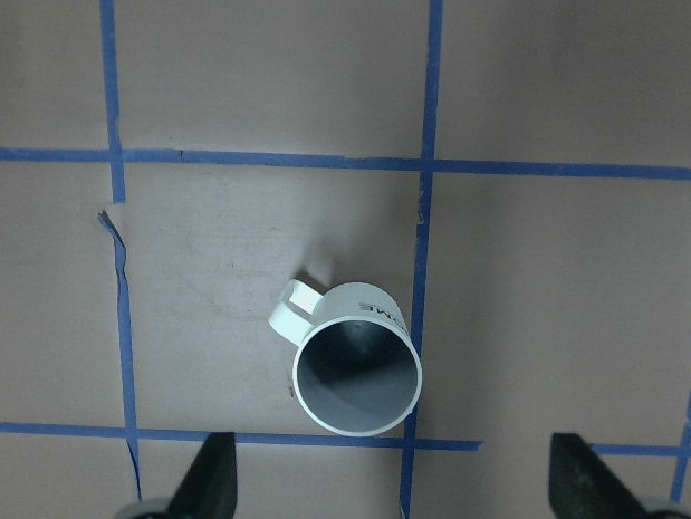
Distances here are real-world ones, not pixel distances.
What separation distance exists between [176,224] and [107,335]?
4.44 inches

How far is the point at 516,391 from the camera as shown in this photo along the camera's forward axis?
1.439 ft

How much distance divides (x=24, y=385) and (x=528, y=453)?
1.438 ft

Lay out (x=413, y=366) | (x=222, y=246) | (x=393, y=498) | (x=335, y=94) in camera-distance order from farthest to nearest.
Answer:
(x=393, y=498)
(x=222, y=246)
(x=335, y=94)
(x=413, y=366)

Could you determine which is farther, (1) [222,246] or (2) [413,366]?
(1) [222,246]

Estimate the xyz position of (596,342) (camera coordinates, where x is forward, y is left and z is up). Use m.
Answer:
(0.428, -0.208, -0.069)

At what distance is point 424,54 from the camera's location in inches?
14.99

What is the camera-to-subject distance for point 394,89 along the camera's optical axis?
386 millimetres

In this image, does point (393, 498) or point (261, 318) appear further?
point (393, 498)

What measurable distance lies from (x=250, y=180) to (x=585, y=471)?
327 millimetres

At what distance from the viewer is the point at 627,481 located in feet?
1.50

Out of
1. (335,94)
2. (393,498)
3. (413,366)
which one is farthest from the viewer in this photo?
(393,498)

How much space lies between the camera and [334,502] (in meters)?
0.46

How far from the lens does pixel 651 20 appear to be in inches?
14.72

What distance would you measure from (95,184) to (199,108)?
0.10 metres

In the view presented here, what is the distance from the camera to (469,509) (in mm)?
465

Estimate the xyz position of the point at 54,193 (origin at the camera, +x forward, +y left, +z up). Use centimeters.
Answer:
(40.5, 22.7, 5.1)

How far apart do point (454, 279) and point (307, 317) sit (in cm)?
12.3

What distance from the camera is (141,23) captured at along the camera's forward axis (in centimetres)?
37.8

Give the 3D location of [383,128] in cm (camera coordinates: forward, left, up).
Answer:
(39.2, -2.9, 9.9)

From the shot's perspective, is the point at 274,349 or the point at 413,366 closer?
the point at 413,366

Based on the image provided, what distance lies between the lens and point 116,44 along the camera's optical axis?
1.251 ft

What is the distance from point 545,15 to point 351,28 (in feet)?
0.46
